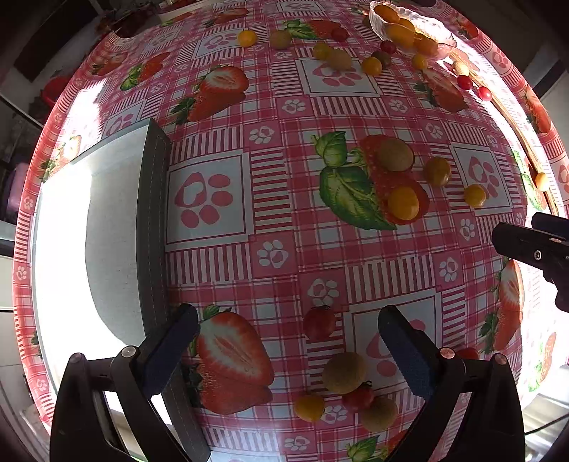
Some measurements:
measured depth of the strawberry-print tablecloth seen at (277, 198) (inches) ... 6
the red fruit seen at (319, 322)/pixel (185, 157) farther from lens ... pixel (185, 157)
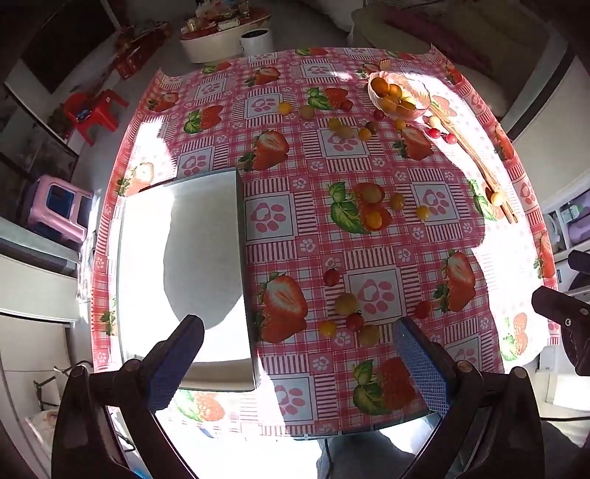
measured depth of the pink strawberry tablecloth seen at (295, 236) (inches) ... 12
pixel (480, 289)/pixel (410, 119) farther from lens ... pixel (410, 119)
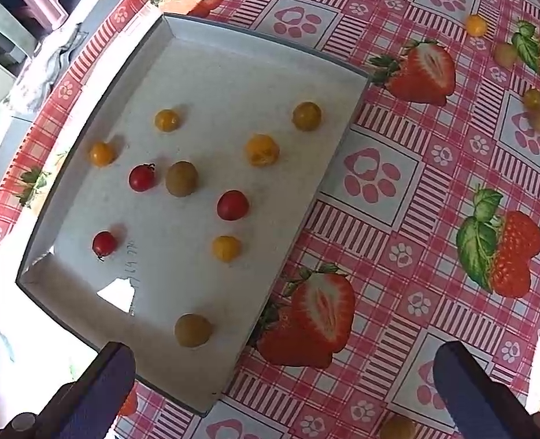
measured depth of the white tray seen at (199, 387) (inches) ... 10
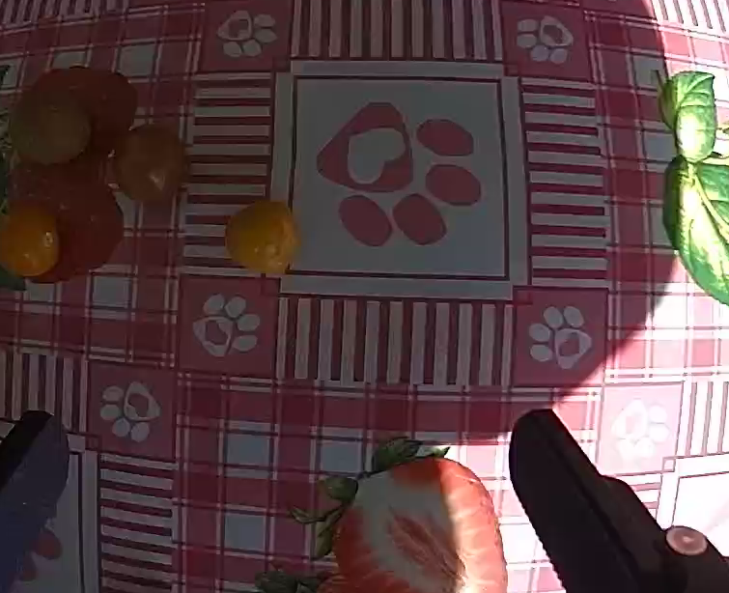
measured depth of the cloth seen at (398, 352) (inches) ... 7
